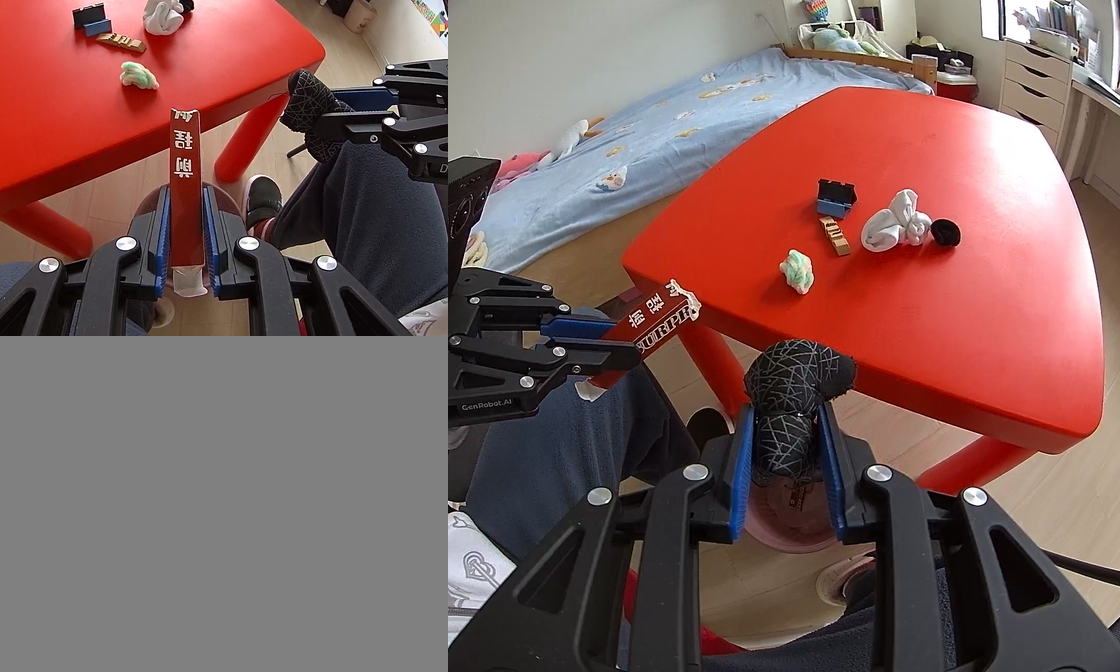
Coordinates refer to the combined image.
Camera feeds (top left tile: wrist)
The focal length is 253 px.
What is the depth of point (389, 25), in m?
1.142
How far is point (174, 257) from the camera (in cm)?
10.3
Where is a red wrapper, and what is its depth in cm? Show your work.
Position in the image: (185, 180)
Edge pixels: (170, 203), (202, 202)
Size in the image = √((202 − 170)² + (203 − 202)²) = 32 px
Actual size ≈ 1.5 cm
Distance = focal length × actual size ÷ size in the image = 253 × 1.5 ÷ 32 = 11.9 cm
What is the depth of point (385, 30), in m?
1.189
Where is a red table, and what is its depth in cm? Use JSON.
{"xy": [28, 102], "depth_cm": 20.8}
